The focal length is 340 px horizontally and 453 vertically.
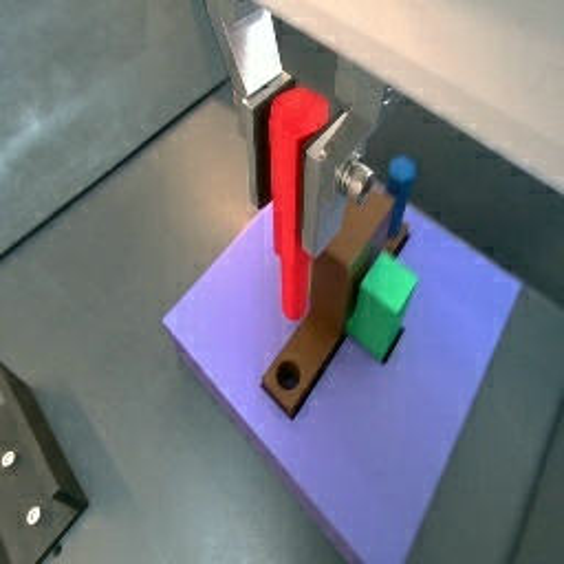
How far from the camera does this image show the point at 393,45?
0.069 meters

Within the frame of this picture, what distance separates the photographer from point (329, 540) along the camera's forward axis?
0.271 m

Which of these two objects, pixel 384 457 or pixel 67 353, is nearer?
pixel 384 457

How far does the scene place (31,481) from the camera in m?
0.294

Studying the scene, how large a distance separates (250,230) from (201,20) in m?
0.342

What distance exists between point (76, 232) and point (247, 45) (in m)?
0.391

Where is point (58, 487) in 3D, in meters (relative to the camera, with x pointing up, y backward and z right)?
(-0.114, -0.250, -0.160)

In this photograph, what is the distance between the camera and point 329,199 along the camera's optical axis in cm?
12.0

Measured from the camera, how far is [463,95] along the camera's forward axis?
64 millimetres

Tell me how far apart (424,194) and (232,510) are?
0.332 meters

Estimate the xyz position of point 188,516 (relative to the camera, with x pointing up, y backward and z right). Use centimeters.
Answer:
(-14.6, -28.3, -7.2)

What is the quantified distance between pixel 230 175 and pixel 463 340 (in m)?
0.316

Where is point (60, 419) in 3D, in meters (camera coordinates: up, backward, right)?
(-0.098, -0.323, -0.204)

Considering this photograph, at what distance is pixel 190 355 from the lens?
0.954 ft

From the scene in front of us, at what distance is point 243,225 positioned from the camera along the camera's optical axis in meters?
0.421

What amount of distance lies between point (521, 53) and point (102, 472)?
0.348 meters

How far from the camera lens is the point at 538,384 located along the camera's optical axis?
0.321 m

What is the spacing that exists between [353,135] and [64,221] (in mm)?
443

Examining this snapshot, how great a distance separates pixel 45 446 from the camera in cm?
27.8

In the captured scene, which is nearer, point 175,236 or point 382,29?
point 382,29

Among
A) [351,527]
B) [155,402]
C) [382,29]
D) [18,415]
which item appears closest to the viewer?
[382,29]

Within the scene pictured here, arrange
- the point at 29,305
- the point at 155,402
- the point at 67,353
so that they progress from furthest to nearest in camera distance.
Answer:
the point at 29,305
the point at 67,353
the point at 155,402

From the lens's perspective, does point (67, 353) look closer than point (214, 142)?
Yes
